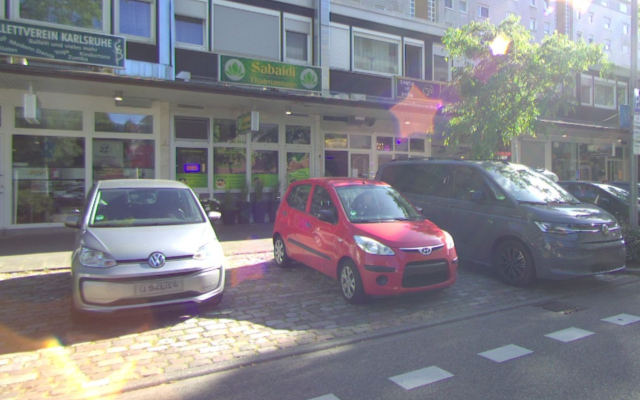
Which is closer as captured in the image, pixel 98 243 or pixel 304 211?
pixel 98 243

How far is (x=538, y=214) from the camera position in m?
6.21

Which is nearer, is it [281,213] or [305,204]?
[305,204]

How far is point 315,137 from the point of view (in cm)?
1484

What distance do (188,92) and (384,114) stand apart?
6.77 meters

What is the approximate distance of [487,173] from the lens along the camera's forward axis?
7055mm

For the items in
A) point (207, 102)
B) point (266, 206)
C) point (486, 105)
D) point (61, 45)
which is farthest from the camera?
point (266, 206)

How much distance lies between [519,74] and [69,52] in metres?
9.68

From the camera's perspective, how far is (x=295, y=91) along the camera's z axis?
14.4 metres

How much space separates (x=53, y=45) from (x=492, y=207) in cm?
946

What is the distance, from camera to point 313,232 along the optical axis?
21.6 ft

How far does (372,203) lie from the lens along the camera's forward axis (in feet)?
24.7

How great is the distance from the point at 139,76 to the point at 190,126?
4.13 metres

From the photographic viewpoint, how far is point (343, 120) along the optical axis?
15.3 metres

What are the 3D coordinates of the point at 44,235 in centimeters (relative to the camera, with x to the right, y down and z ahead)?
(-659, 81, 1135)

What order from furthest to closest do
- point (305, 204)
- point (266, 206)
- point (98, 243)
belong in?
point (266, 206) > point (305, 204) > point (98, 243)

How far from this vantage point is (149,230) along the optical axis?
523cm

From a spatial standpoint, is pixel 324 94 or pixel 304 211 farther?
pixel 324 94

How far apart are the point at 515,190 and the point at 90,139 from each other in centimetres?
1061

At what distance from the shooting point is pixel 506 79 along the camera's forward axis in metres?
10.7

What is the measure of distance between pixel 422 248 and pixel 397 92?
9144 millimetres

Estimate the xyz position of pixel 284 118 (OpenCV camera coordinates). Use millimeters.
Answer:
(-1118, -2507, 14313)

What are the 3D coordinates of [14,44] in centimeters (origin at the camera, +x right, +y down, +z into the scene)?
(-621, -306, 948)
